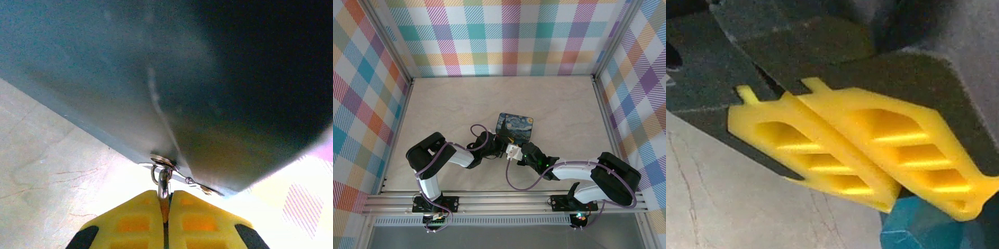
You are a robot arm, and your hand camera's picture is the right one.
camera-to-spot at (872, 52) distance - 2.1 inches
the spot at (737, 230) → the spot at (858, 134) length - 3.0 inches
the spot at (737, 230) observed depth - 5.3 inches
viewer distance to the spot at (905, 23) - 2.3 inches
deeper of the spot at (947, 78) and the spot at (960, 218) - the spot at (960, 218)
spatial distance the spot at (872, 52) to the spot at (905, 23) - 0.3 inches
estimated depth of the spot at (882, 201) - 3.9 inches
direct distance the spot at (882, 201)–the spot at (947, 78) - 2.0 inches
